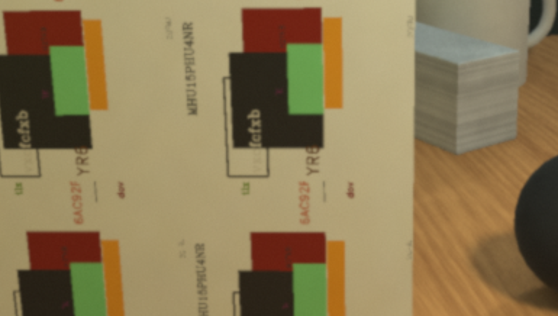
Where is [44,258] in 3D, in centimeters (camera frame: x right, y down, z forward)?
(-8.2, 3.5, 37.7)

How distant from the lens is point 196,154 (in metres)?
0.359

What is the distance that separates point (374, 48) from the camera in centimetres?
34.2

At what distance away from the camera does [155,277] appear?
376 mm

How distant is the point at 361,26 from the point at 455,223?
0.764 feet

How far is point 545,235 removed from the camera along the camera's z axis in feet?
1.453

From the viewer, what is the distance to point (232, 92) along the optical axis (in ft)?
1.150

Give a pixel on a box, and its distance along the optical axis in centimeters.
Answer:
[193, 115], 35.4 centimeters

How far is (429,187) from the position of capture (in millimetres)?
598

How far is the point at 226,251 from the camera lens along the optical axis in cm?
37.1

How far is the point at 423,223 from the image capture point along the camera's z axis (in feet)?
1.809

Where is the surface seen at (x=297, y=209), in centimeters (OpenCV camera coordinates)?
(0.6, 1.7, 36.4)

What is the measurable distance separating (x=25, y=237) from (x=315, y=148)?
0.350 ft

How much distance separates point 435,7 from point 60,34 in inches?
17.53
